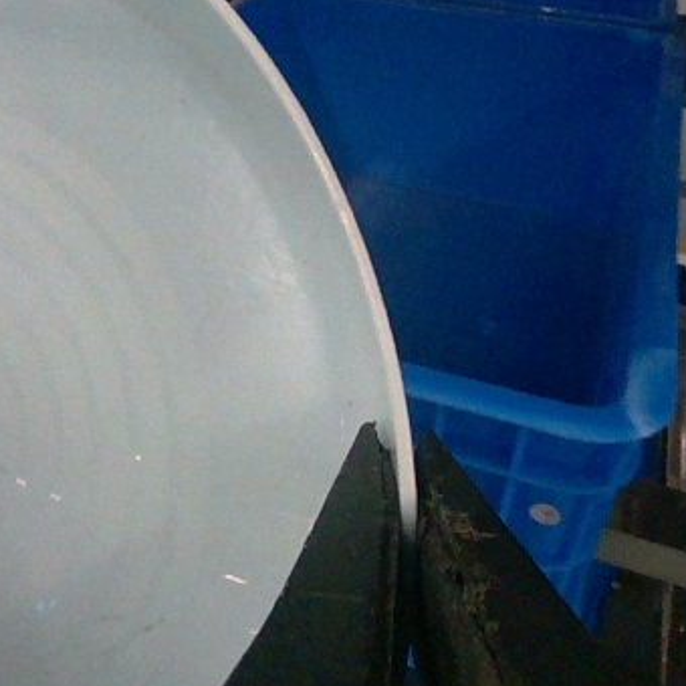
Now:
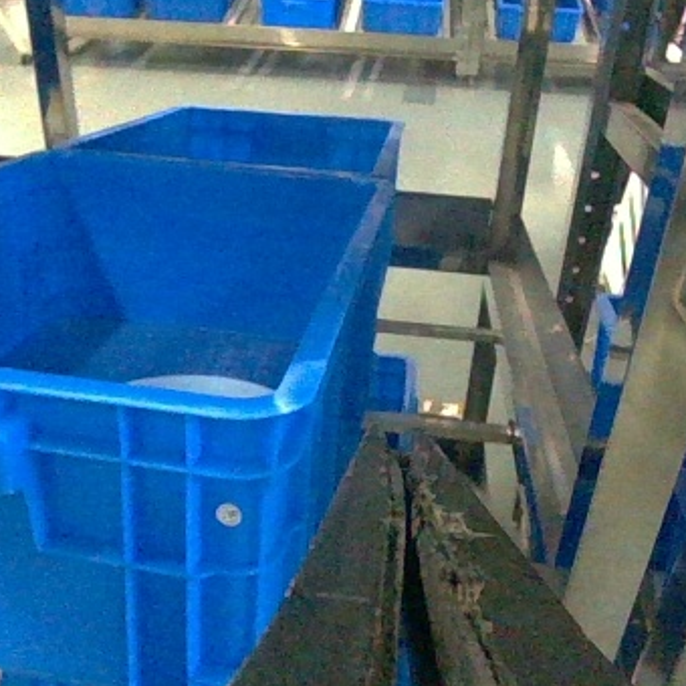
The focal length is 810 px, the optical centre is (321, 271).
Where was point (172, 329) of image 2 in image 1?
[409, 183]
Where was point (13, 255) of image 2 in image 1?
hidden
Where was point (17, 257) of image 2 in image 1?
hidden
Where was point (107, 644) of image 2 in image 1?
hidden
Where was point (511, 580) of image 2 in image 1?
on the gripper
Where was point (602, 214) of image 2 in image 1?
out of view
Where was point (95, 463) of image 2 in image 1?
hidden
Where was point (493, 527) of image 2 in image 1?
on the gripper
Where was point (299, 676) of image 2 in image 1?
on the gripper
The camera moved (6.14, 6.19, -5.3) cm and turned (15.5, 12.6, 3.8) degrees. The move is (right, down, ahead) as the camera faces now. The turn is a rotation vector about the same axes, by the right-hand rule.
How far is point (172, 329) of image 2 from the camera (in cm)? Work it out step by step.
In image 1: (409, 183)
Lens distortion: small
With the camera's turn undone = (409, 183) rotated by (-15.5, -12.6, -3.8) degrees = (230, 405)
Parallax in y = 405 - 329 = 76 px
Pixels from centre = 405 - 271 = 134 px
Depth = (focal length * move down - pixels from centre * move ahead) / parallax = (810 * 6.19 - 134 * (-5.3)) / 76 = (5013.9 - (-710.2)) / 76 = 5724.1 / 76 = 75.3 cm
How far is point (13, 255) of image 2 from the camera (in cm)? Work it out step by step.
In image 1: hidden, so can't triangulate
Depth by eye ≈ 68.3 cm
